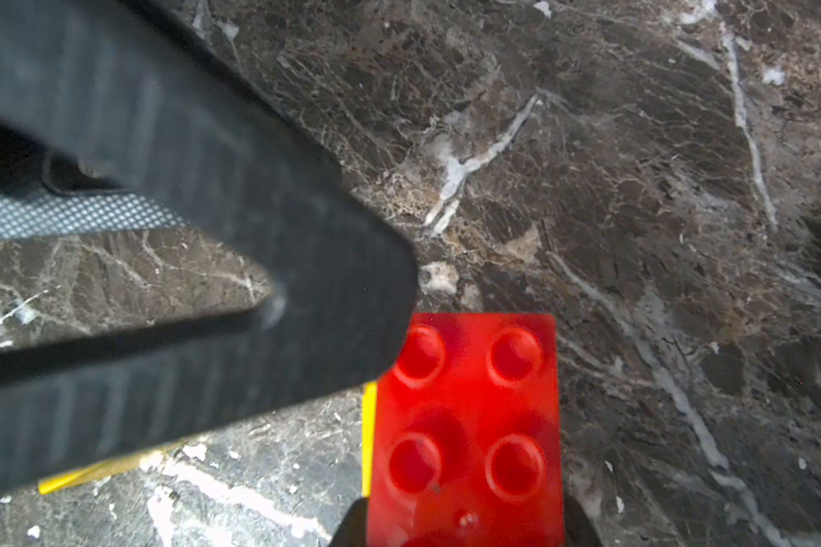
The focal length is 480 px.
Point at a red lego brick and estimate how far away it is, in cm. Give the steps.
Pixel: (465, 495)
Edges: (371, 488), (561, 488)
Size in pixels = 561 − 371 = 190 px
Actual size ≈ 3.1 cm
Depth = focal length × actual size / size in pixels = 480 × 3.1 / 190 = 7.8 cm
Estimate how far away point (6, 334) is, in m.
0.192
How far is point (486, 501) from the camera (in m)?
0.075
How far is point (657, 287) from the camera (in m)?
0.186
